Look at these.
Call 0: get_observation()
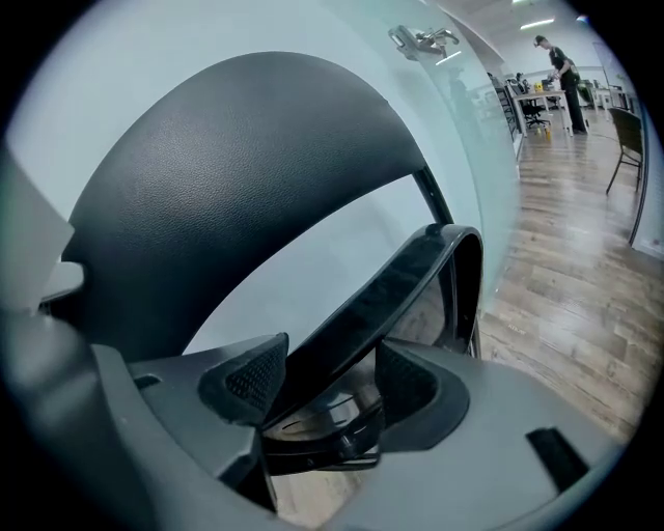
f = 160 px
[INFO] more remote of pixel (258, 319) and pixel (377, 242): pixel (377, 242)
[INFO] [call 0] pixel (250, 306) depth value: 29.2 cm
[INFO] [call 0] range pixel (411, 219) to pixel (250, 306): 43.6 cm
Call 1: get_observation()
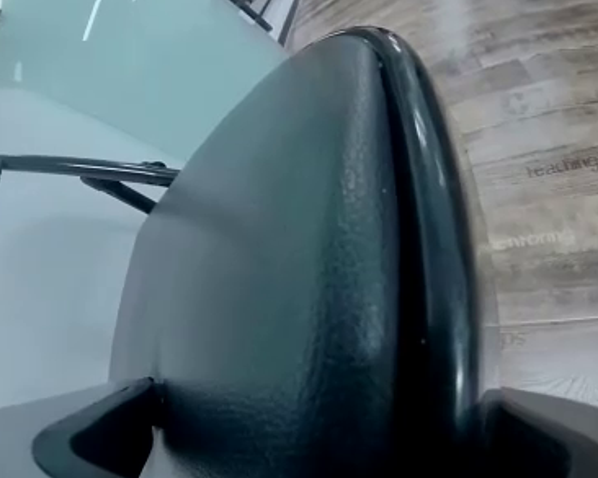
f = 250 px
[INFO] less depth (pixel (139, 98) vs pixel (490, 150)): pixel (490, 150)
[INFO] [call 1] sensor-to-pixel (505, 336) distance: 30.7 cm
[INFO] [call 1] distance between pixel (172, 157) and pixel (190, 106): 18.6 cm
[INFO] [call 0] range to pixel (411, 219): 38.1 cm
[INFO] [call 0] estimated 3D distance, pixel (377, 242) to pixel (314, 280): 16.9 cm
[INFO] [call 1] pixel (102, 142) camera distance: 55.3 cm
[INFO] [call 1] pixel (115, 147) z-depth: 58.0 cm
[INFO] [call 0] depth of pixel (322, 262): 32.5 cm
